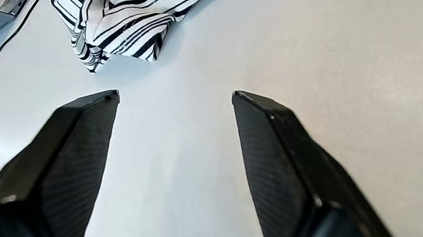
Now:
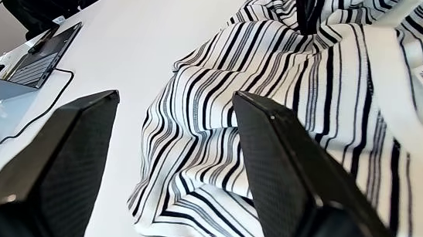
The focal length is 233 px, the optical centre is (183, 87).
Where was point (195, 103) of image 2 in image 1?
moved
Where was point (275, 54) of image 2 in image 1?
moved
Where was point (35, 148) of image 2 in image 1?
on the gripper
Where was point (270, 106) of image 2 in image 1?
on the gripper
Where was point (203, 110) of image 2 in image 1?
moved
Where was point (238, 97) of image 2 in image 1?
on the gripper
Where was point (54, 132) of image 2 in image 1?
on the gripper
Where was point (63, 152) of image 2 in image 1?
on the gripper
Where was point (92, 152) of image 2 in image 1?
on the gripper
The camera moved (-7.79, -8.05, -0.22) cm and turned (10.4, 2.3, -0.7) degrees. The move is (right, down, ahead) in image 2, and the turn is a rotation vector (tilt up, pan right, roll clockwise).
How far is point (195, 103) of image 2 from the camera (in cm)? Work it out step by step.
Same point in image 1: it moved, so can't triangulate
Estimated depth ≈ 20.4 cm
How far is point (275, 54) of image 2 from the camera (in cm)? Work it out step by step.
Same point in image 1: it moved, so can't triangulate
Estimated depth ≈ 21.0 cm
